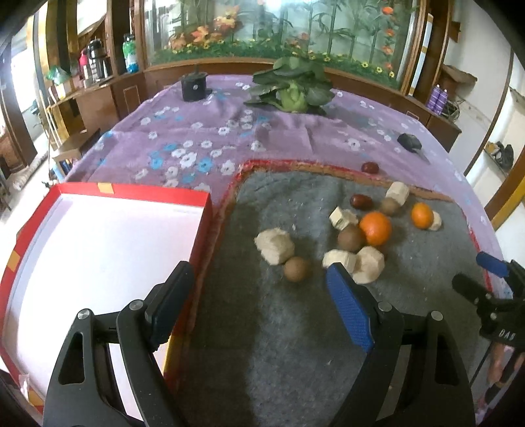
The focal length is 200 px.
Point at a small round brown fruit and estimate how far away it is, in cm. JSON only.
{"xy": [296, 267], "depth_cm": 14.2}
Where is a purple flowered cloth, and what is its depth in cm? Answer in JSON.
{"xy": [172, 141], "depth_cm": 28.0}
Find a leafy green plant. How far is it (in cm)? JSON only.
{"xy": [296, 85], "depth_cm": 31.5}
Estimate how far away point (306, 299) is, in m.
0.14
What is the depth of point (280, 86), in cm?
30.7
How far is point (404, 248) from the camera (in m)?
0.18
